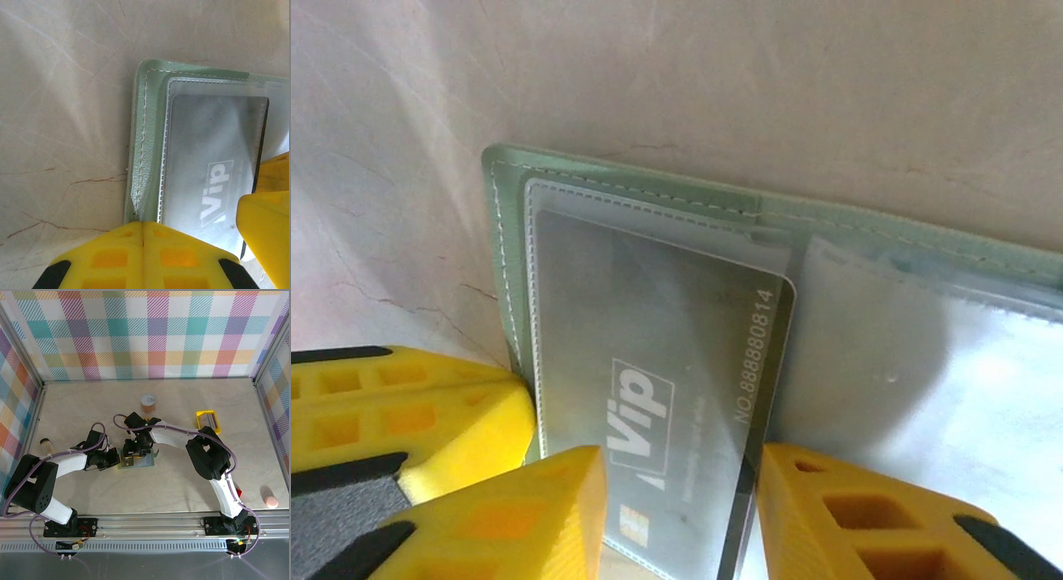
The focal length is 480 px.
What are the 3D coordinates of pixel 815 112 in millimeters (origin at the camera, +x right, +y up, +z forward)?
(22, 27, 72)

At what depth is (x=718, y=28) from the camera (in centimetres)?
7.4

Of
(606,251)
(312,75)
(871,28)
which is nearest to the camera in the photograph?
(871,28)

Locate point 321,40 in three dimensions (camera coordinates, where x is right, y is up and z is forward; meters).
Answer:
(-0.085, 0.061, 0.114)

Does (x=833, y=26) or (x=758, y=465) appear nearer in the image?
(x=833, y=26)

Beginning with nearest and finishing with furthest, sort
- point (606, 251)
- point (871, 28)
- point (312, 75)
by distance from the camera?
point (871, 28) → point (606, 251) → point (312, 75)

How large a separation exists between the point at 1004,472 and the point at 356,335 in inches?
7.15

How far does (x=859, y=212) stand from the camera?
73 mm

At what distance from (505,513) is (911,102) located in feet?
0.279

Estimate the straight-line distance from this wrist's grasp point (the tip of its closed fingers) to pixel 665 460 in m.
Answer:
0.011

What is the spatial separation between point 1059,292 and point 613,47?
7.8 cm

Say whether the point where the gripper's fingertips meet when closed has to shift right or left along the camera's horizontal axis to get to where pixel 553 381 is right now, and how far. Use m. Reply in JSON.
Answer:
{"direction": "left", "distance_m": 0.029}

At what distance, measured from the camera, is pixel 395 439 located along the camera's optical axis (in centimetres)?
9.2

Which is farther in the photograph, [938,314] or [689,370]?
[689,370]

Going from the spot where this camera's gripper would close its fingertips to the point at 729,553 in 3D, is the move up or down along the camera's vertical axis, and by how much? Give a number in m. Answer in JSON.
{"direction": "down", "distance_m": 0.024}

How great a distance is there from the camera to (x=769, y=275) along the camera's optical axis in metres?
0.079

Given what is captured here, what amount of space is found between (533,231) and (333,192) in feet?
0.264

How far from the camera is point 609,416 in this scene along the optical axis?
10.7 cm

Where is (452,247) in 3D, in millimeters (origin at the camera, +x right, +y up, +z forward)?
(-56, 11, 121)

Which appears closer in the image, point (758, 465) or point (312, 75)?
point (758, 465)

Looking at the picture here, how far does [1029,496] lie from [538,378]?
0.323 feet

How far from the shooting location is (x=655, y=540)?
4.54 inches

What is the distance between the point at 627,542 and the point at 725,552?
27 mm

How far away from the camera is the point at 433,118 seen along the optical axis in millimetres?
107

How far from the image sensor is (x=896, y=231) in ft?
0.230

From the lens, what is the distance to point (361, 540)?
2.37 inches

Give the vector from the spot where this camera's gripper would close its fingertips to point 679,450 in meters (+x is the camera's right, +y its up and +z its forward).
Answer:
(0.000, 0.001, 0.008)
